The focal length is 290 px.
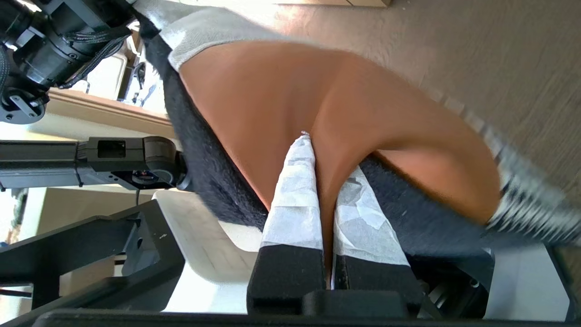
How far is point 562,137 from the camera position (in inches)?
21.82

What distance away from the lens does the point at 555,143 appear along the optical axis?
22.06 inches

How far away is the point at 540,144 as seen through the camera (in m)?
0.58

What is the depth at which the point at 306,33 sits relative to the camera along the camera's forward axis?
1.25 metres

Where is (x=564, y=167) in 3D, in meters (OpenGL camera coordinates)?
(0.509, -0.009, -0.545)

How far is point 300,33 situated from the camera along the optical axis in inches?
50.58

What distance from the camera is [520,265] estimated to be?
0.40m

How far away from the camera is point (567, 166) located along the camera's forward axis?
543mm

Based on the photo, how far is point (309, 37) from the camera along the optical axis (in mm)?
1223

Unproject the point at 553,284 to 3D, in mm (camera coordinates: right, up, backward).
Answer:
(335, -154, -374)

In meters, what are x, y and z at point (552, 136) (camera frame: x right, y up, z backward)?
(0.504, 0.053, -0.566)

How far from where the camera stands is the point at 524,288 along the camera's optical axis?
39.5cm
